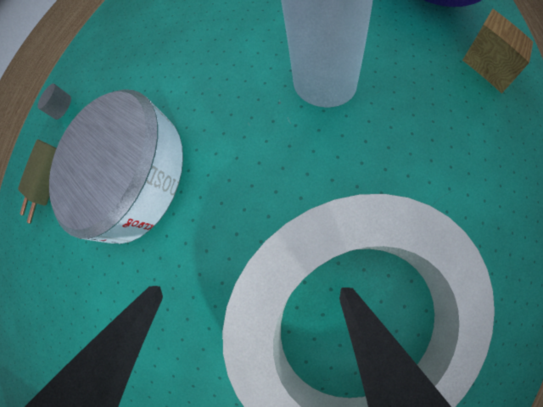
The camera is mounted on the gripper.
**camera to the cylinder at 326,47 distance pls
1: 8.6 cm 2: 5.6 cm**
1

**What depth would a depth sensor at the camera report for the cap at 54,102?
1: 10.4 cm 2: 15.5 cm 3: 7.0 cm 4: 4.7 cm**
2

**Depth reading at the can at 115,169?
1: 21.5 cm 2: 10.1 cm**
2

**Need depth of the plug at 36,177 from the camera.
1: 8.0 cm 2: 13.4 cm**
2

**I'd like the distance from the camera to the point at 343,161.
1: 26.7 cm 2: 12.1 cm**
2

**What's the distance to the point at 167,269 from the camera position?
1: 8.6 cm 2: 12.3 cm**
2

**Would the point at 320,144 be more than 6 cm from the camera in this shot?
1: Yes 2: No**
1

